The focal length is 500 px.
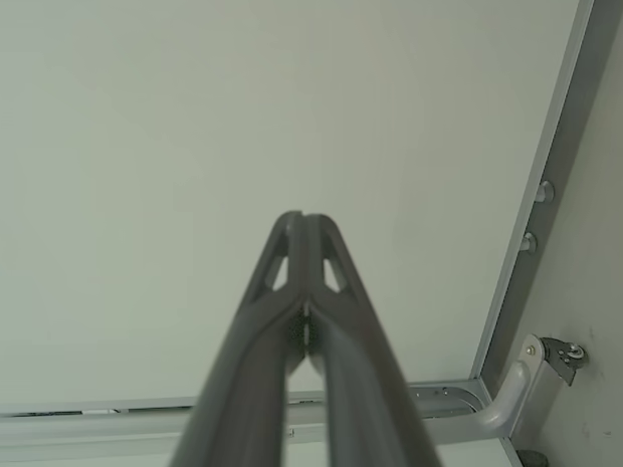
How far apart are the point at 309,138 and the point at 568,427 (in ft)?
1.975

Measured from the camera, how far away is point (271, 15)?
56.3 cm

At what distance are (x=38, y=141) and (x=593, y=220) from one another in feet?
2.505

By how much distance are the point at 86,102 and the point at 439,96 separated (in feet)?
1.485

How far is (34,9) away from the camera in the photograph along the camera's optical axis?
52.3cm

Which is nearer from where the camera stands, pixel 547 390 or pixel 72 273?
pixel 72 273

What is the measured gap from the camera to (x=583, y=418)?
0.769 m

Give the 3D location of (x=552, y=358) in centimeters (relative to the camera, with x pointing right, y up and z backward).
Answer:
(34.9, -18.0, -74.9)

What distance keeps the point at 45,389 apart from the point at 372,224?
642 millimetres

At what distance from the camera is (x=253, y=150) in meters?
0.658

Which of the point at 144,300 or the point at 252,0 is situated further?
the point at 144,300

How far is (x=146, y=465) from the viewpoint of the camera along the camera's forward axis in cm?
77.9

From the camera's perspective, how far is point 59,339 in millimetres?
805

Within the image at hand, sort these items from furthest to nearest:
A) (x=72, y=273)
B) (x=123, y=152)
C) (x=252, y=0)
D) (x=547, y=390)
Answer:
(x=547, y=390) > (x=72, y=273) > (x=123, y=152) > (x=252, y=0)

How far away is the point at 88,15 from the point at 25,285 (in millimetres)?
424

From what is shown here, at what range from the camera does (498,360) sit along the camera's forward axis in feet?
3.200

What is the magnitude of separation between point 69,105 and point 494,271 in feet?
2.233

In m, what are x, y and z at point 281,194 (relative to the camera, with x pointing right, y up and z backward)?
(-0.042, 0.056, -0.701)

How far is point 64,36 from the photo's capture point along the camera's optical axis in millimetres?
545

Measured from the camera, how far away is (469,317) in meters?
0.880

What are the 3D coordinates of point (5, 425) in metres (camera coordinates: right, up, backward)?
(-0.501, -0.315, -0.807)

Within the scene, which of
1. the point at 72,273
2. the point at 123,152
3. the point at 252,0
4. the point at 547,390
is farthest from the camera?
the point at 547,390

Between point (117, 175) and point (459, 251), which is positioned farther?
point (459, 251)
